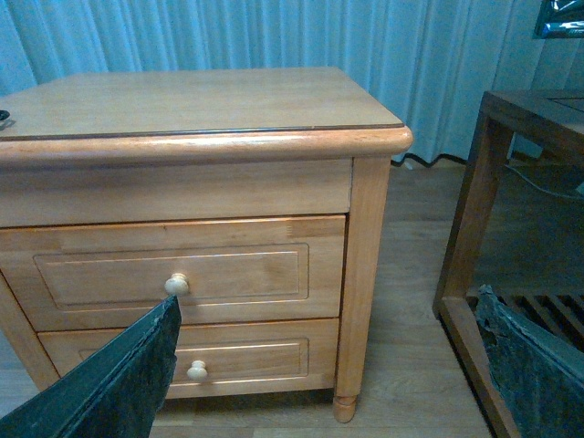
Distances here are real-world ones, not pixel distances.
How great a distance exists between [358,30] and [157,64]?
2.421 ft

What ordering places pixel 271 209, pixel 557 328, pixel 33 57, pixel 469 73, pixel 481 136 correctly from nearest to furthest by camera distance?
pixel 271 209 → pixel 481 136 → pixel 557 328 → pixel 33 57 → pixel 469 73

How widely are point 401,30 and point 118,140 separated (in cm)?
135.3

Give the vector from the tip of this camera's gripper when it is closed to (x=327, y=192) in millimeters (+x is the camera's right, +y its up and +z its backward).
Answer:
(27, 53, -263)

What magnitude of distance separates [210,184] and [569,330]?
745 mm

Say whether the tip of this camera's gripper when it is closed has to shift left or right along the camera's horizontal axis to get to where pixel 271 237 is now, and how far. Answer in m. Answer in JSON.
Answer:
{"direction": "left", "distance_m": 0.030}

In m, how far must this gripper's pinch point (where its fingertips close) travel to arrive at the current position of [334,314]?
0.367

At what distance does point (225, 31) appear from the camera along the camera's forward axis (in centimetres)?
126.0

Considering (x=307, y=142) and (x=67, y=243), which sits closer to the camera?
(x=307, y=142)

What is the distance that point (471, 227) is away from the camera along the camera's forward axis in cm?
67.8

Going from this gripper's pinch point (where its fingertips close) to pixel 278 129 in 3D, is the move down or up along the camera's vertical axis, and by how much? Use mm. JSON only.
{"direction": "up", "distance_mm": 108}

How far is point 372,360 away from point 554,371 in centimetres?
68.7

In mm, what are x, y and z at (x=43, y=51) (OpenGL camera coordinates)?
(-827, 571, -1193)

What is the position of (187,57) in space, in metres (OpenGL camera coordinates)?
(-0.372, 0.587, -1.278)

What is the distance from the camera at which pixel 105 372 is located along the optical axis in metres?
0.070

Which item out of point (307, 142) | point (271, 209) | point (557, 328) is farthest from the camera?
point (557, 328)

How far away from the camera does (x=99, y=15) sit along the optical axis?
1.168 m

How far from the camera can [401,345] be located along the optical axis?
0.737 metres

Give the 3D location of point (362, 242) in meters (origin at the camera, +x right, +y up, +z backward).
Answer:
(0.077, -0.020, -0.398)

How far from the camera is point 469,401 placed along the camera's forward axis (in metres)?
0.631

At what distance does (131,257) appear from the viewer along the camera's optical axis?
1.279ft

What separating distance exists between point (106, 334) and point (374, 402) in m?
0.454

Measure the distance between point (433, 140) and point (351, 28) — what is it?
23.87 inches

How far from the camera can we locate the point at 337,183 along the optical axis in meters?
0.359

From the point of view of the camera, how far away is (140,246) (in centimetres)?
38.4

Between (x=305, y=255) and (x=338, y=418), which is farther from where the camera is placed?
(x=338, y=418)

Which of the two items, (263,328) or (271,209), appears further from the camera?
(263,328)
